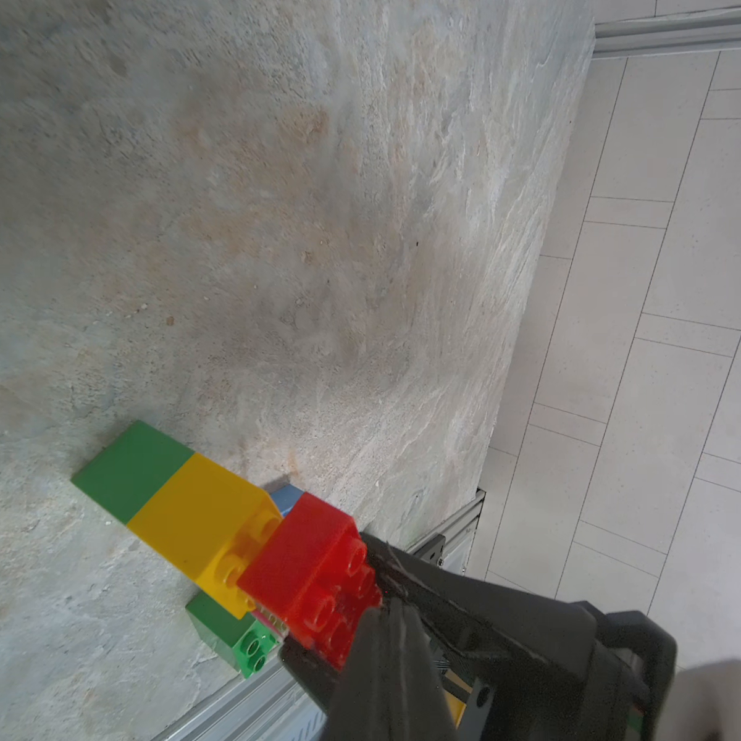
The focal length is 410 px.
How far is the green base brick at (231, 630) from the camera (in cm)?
20.9
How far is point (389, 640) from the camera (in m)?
0.082
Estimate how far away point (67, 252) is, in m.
0.133
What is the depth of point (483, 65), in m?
0.339
